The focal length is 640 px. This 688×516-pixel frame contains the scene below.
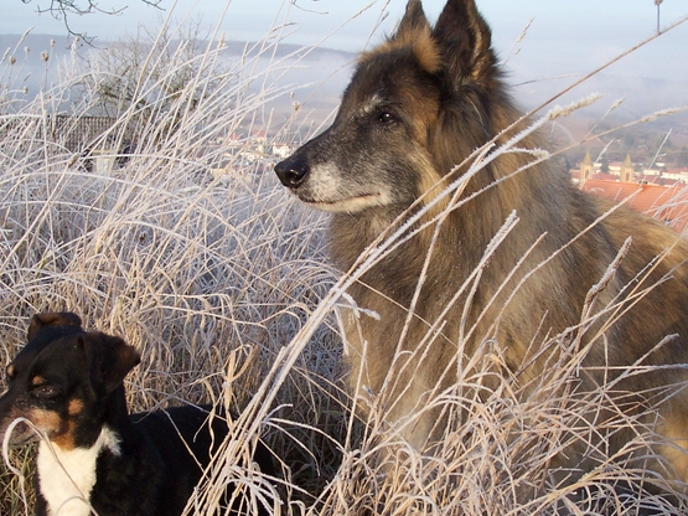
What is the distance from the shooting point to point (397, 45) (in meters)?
2.85

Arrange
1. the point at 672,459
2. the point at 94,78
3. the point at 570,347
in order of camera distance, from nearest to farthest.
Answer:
the point at 570,347 → the point at 672,459 → the point at 94,78

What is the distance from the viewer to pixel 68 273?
9.44ft

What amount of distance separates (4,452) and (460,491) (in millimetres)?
1209

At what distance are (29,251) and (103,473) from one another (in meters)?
1.37

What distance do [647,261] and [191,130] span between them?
2.51 m

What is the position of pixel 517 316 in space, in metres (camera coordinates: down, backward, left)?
(0.23, -2.46, -0.66)

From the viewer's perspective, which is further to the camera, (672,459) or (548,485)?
(672,459)

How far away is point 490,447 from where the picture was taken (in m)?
1.88

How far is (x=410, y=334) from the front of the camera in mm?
2650

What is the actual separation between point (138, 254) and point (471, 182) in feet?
5.16

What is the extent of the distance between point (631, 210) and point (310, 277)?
1708 millimetres

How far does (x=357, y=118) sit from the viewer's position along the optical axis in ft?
8.86

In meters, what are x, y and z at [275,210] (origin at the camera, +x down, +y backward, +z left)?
(-0.32, -4.33, 0.46)

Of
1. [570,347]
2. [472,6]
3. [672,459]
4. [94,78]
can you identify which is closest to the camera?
[570,347]

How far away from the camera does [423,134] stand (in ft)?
8.52

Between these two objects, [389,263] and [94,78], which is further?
[94,78]

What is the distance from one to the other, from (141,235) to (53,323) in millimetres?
939

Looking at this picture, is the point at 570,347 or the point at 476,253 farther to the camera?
the point at 476,253

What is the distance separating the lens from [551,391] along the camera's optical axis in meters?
2.29

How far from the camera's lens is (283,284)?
11.8 ft

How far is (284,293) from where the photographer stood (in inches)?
137

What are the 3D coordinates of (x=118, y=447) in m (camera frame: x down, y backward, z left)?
(0.67, -2.24, 0.80)
